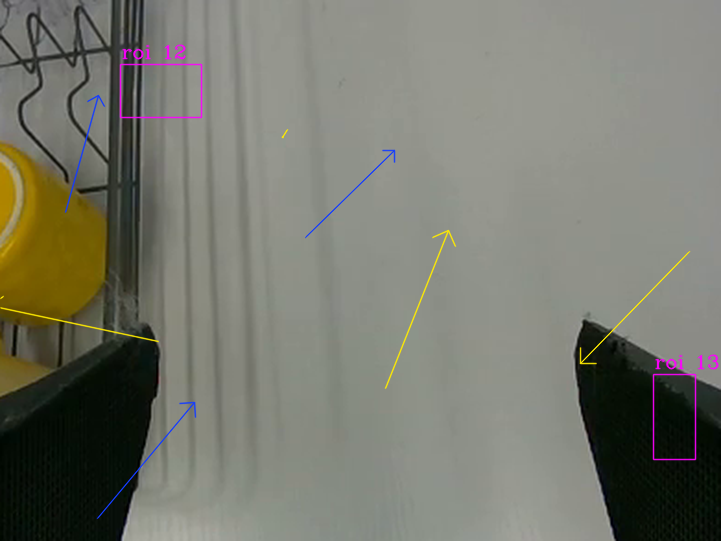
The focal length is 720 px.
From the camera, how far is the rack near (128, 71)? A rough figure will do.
50cm
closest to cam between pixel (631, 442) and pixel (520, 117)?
pixel (631, 442)
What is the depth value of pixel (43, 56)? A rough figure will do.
51cm
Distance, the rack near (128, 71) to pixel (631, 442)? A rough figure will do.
47cm
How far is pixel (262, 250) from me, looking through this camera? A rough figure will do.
47cm
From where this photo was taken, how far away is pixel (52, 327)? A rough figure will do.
46cm
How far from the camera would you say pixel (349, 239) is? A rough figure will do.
46cm
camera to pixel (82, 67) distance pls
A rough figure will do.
52cm
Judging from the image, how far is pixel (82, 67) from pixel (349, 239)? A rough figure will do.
24cm
